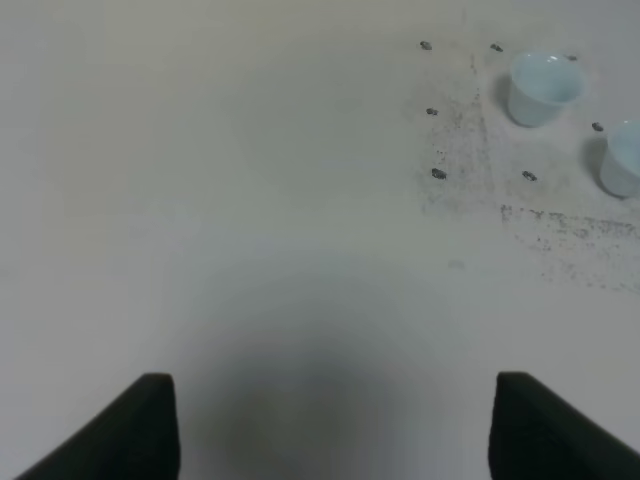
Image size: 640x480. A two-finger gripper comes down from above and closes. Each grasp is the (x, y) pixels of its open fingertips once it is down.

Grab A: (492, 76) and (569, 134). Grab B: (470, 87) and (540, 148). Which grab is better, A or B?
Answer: A

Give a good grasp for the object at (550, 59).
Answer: [[490, 78], [580, 121]]

